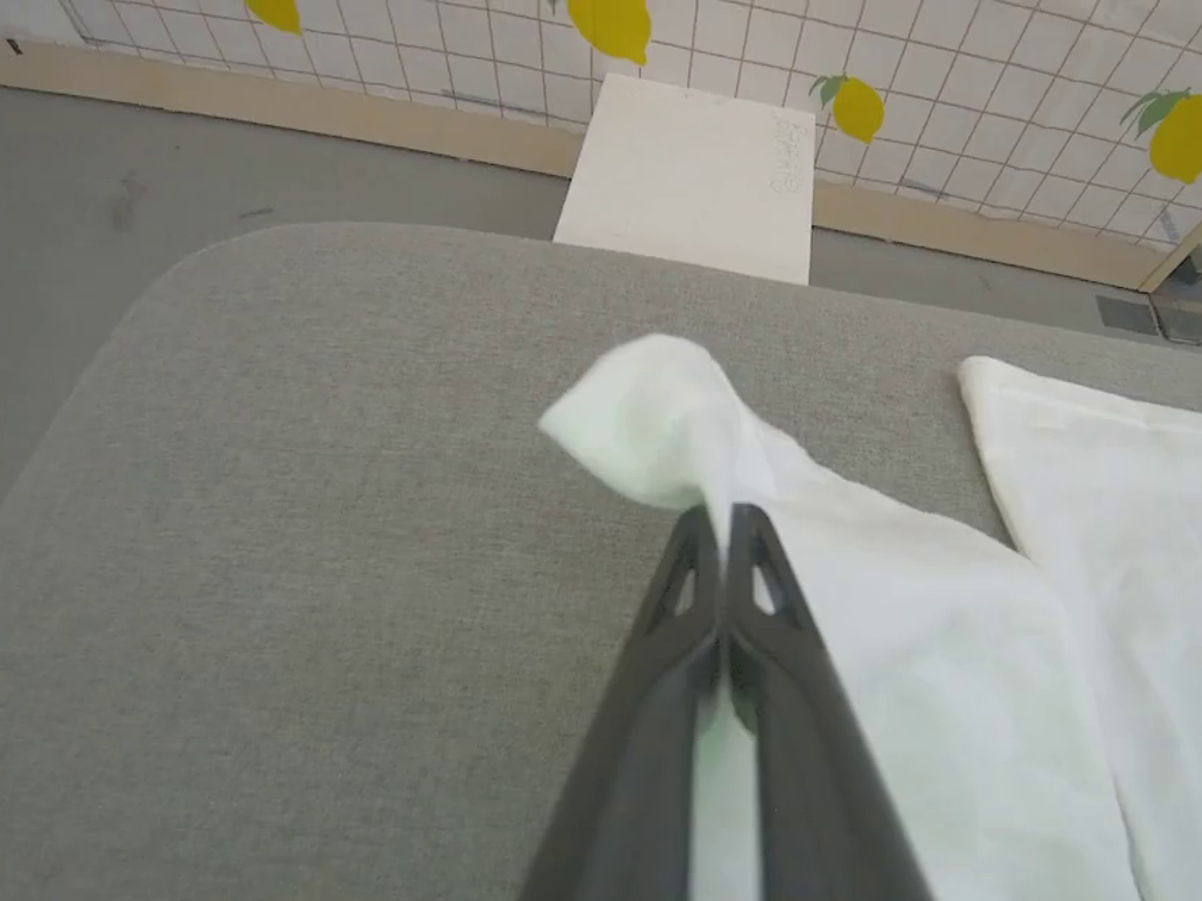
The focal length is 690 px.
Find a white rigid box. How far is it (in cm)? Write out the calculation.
Position in the image: (690, 175)
Opposite edges: (580, 157), (812, 197)
Span in the image = √((812 − 580)² + (197 − 157)²) = 235 px
Real span ≈ 22.1 cm
Distance from the camera = focal length × real span / span in the image = 690 × 22.1 / 235 = 64.9 cm
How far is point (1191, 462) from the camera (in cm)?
26.8
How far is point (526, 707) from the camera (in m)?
0.199
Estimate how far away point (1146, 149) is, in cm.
70.2
